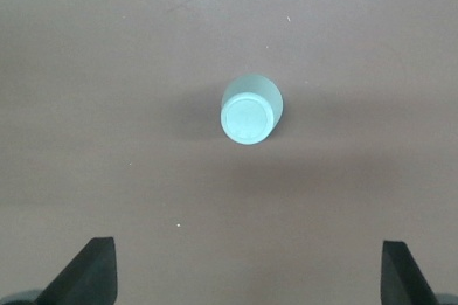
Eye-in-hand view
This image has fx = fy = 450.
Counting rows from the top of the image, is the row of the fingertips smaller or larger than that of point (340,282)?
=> smaller
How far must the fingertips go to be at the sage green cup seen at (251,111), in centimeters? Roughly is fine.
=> 31 cm
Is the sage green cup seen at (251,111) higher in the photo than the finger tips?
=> yes
